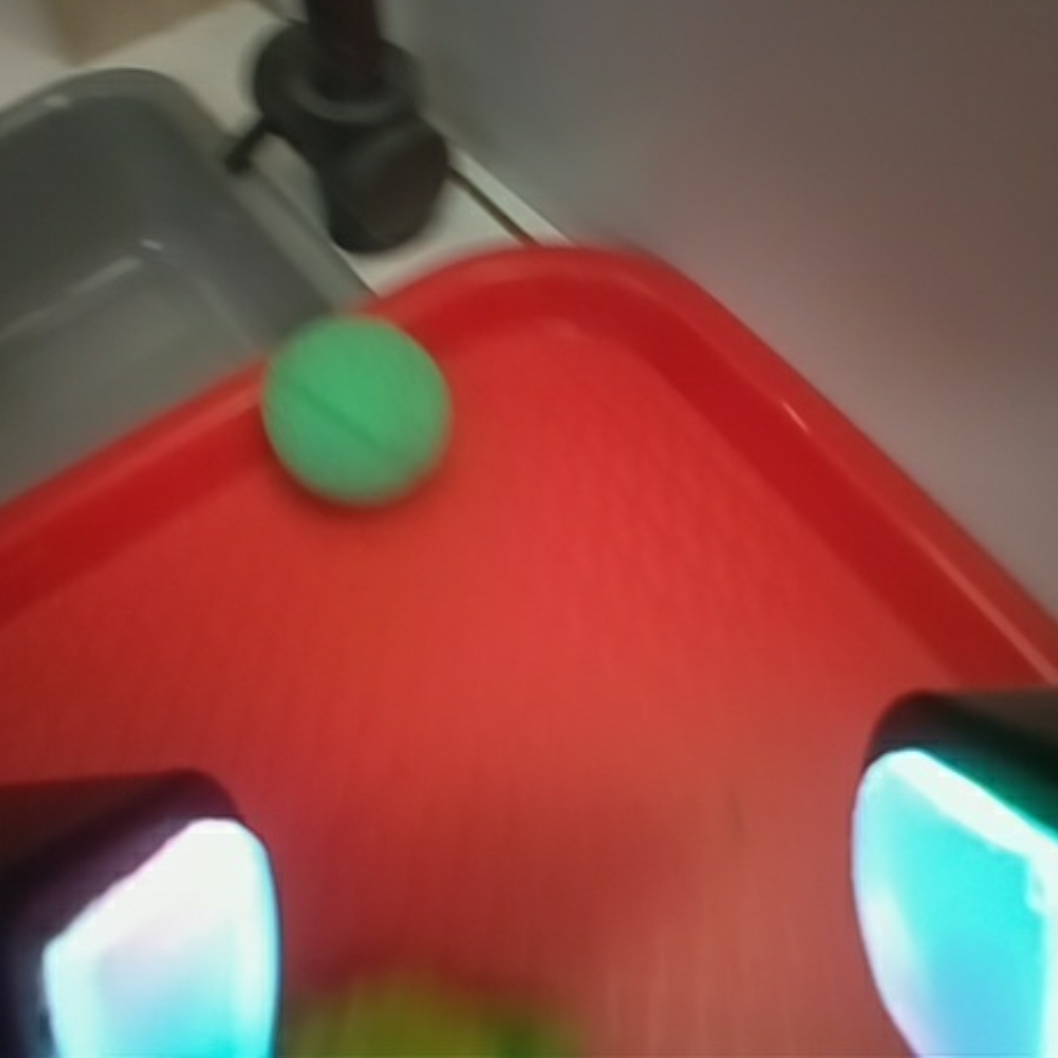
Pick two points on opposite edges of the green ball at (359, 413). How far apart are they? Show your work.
True size: about 4.1 cm
Endpoints: (287, 341), (423, 477)
Apparent size = sqrt((423 - 287)^2 + (477 - 341)^2) = 192 px
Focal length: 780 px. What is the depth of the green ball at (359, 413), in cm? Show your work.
Depth = focal length * true size / apparent size = 780 * 4.1 / 192 = 16.7 cm
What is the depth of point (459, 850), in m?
0.149
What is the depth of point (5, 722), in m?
0.155
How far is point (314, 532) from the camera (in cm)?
17.7
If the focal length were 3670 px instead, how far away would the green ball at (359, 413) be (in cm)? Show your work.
Depth = focal length * true size / apparent size = 3670 * 4.1 / 192 = 78.4 cm
